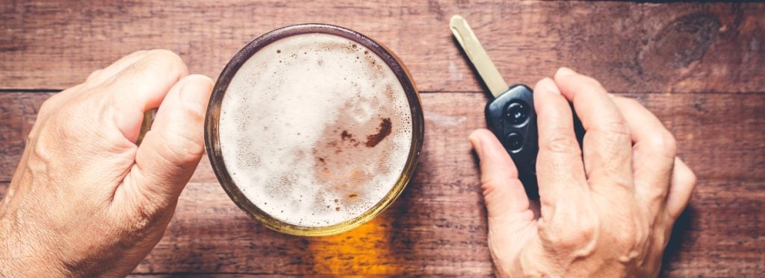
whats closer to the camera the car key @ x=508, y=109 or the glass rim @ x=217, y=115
The glass rim.
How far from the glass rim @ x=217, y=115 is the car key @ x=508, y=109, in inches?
5.5 inches.
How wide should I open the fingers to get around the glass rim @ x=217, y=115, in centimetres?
8.9 centimetres.
